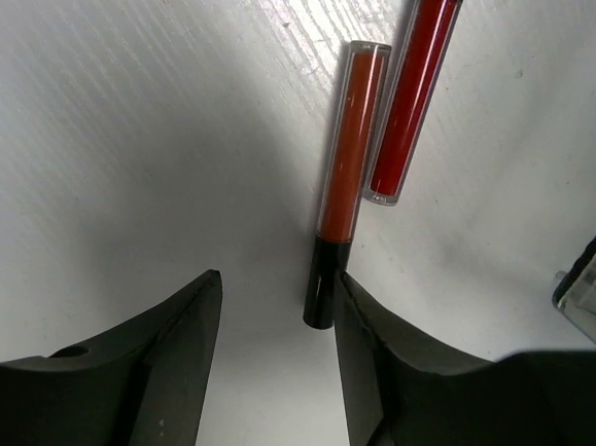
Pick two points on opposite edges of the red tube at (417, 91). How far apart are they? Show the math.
Real size: about 1.1 cm
Endpoints: (396, 85), (431, 96)
Apparent size = sqrt((431 - 396)^2 + (96 - 85)^2) = 37 px
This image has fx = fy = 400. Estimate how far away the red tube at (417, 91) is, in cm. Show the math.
Distance = focal length * real size / apparent size = 400 * 1.1 / 37 = 11.9 cm
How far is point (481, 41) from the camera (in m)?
0.132
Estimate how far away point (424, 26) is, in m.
0.120
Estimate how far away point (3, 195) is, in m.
0.137
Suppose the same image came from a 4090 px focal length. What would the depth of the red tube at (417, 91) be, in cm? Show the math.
Distance = focal length * real size / apparent size = 4090 * 1.1 / 37 = 121.6 cm
